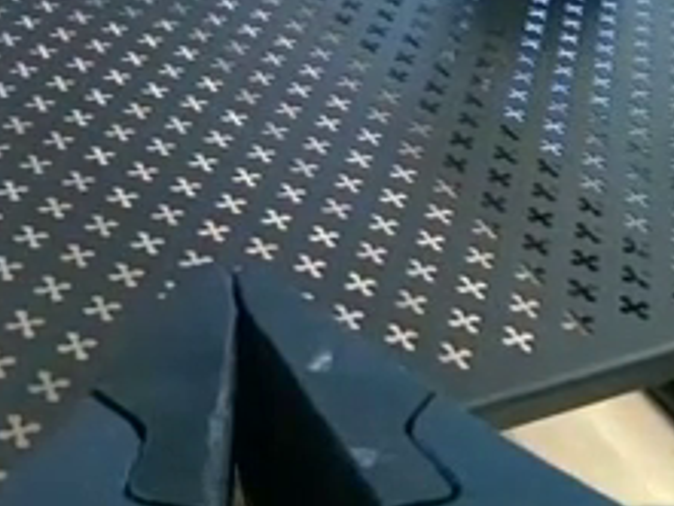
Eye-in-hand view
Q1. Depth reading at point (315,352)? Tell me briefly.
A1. It's roughly 0.08 m from the lens.

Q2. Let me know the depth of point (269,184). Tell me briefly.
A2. 0.23 m or so.

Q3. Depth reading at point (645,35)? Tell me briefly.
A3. Looks like 0.34 m.

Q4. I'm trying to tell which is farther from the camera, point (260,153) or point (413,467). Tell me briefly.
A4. I'd go with point (260,153).

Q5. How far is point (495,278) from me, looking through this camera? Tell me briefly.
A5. Roughly 0.23 m.

